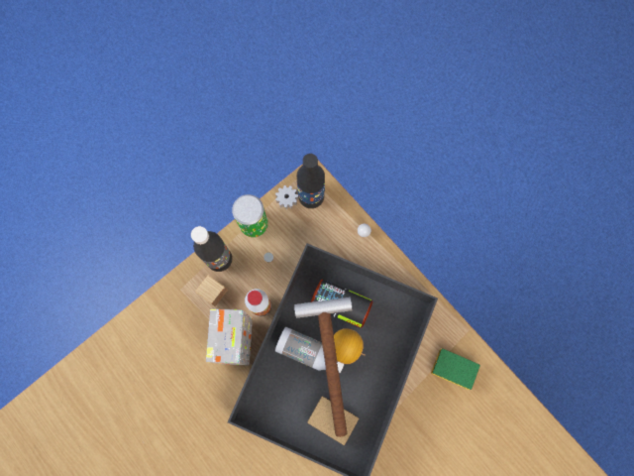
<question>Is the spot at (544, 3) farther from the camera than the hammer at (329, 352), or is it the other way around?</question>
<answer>It would be the spot at (544, 3).</answer>
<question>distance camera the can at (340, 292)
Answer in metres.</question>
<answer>I'd say 1.26 metres.</answer>
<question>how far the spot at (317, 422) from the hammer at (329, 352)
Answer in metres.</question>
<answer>Estimated: 0.17 metres.</answer>
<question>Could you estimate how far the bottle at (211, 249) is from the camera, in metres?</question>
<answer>I'd estimate 1.17 metres.</answer>
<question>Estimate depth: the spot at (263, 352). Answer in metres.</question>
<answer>That's 1.27 metres.</answer>
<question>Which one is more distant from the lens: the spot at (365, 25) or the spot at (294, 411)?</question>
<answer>That's the spot at (365, 25).</answer>
